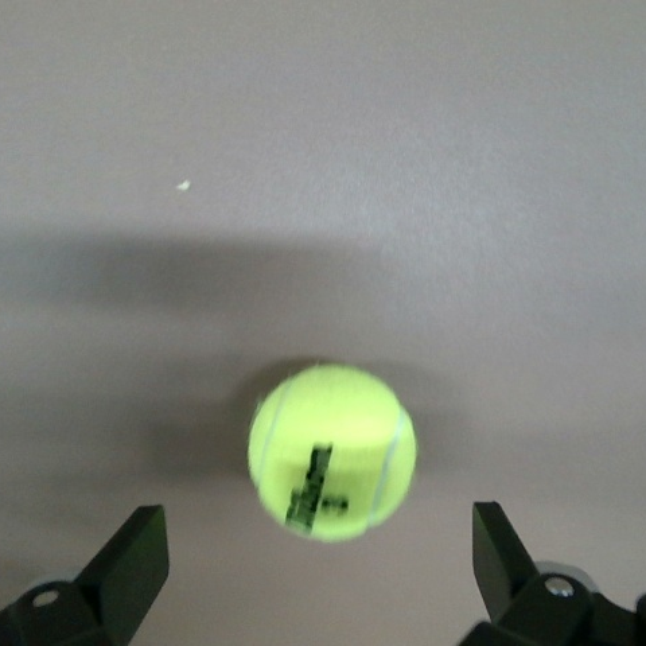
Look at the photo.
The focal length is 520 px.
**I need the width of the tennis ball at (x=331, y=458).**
My estimate is 6.7 centimeters.

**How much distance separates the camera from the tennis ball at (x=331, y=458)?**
19.0 centimeters.

